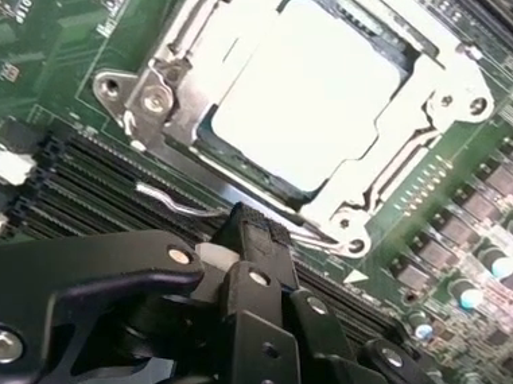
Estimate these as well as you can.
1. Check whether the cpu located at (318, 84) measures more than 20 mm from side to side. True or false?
True
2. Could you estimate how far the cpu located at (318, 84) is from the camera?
148 mm
